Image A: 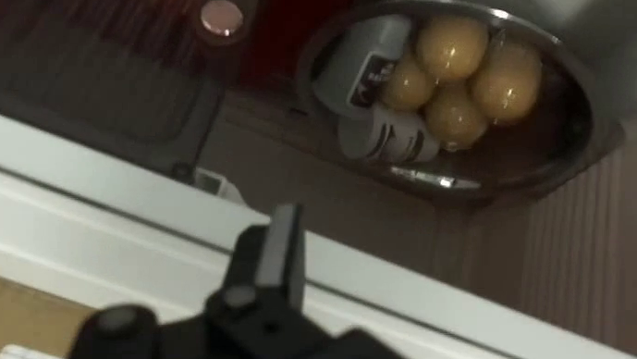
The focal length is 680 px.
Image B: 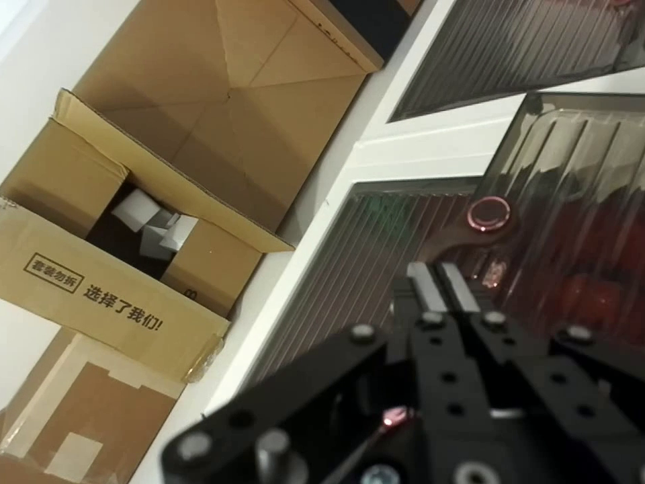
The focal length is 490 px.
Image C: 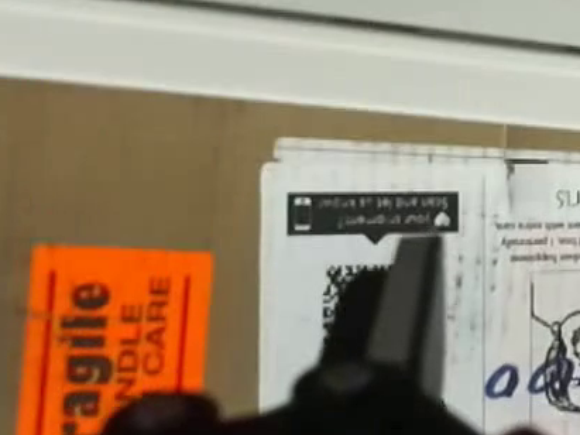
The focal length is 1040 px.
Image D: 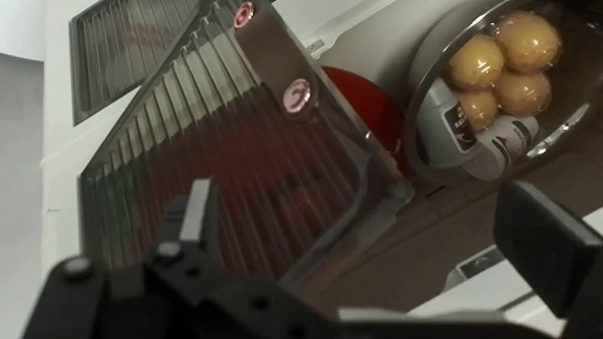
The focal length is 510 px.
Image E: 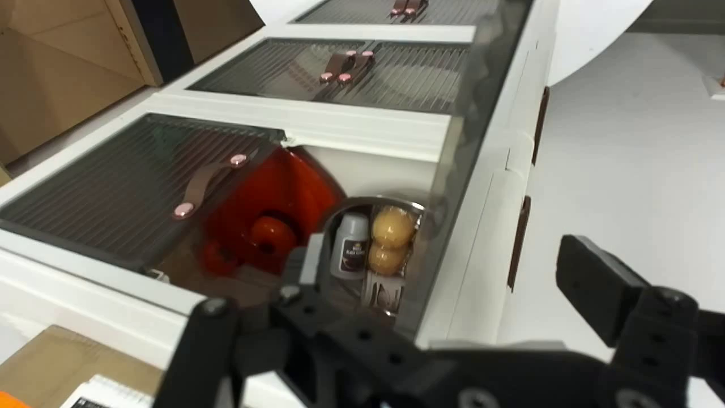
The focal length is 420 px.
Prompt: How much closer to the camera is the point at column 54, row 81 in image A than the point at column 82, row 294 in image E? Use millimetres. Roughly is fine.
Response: 55

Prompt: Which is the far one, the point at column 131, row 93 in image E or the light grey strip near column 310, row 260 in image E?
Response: point at column 131, row 93 in image E

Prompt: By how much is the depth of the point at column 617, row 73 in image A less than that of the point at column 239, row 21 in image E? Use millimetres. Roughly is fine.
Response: 1217

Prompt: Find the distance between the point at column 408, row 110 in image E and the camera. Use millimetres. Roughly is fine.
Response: 430

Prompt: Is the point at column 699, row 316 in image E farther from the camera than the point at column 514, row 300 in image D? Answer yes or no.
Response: No.

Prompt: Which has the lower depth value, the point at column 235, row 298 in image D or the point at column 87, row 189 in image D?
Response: point at column 235, row 298 in image D

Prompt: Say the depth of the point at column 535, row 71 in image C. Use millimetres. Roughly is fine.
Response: 265

